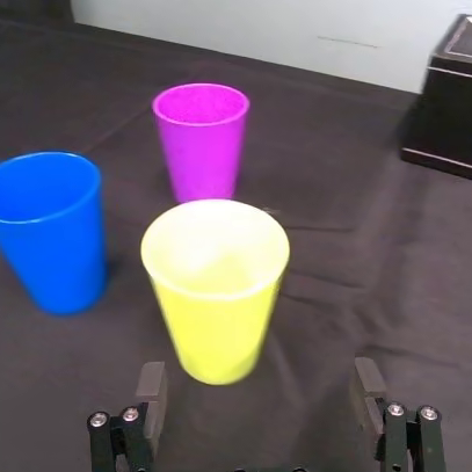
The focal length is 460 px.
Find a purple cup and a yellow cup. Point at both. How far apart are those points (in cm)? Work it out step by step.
Purple cup: pixel (203, 113), depth: about 34.5 cm
Yellow cup: pixel (216, 254), depth: about 23.7 cm
Gap in the image plane: about 10.1 cm
Depth gap = 34.5 - 23.7 = 10.8 cm
Total distance = sqrt(gap in the image plane^2 + depth gap^2) = sqrt(10.1^2 + 10.8^2) = 14.8 cm
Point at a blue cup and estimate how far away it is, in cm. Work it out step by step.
Pixel: (37, 202)
Opposite edges: (14, 157), (103, 290)
Span in the image = sqrt((103 - 14)^2 + (290 - 157)^2) = 160 px
Real span: about 9.3 cm
Distance from the camera = focal length * real span / span in the image = 460 * 9.3 / 160 = 26.7 cm
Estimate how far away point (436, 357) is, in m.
0.254
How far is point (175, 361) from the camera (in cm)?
25.2
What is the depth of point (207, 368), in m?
0.231
